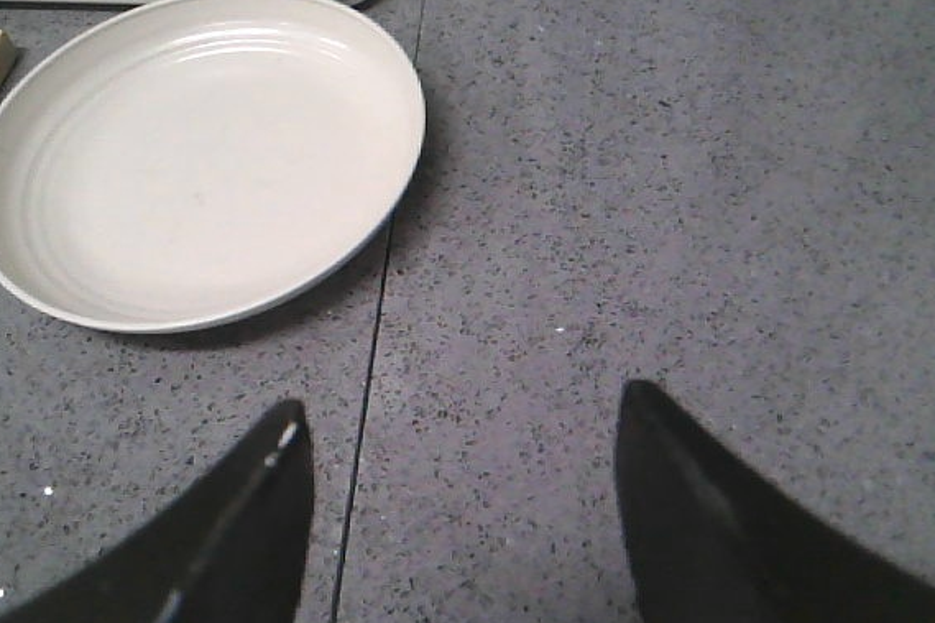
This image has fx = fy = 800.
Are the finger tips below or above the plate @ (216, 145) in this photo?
In the photo, the finger tips are below the plate @ (216, 145).
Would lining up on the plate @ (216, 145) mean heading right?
no
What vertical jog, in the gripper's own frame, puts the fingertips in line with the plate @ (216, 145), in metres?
It's 0.025 m down in the gripper's frame.
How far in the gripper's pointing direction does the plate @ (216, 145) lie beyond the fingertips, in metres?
Close to 0.274 m.
